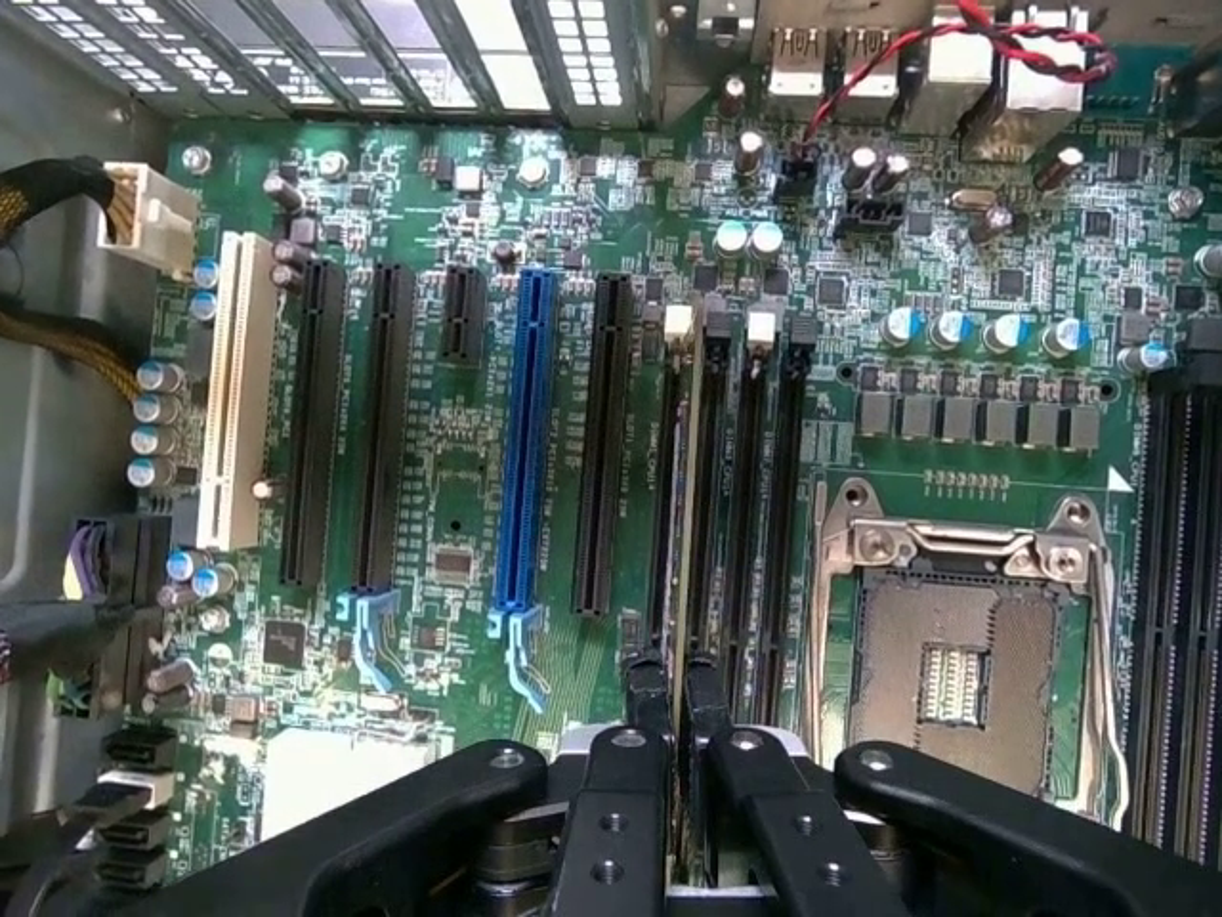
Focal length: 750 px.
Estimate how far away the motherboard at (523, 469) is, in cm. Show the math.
Physical size ~ 28.0 cm
Opposite edges: (149, 489), (1165, 436)
Size in the image = sqrt((1165 - 149)**2 + (489 - 436)**2) = 1017 px
Distance = focal length * physical size / size in the image = 750 * 28.0 / 1017 = 20.6 cm
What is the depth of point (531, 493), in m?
0.200
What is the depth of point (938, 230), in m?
0.201
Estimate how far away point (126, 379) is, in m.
0.214
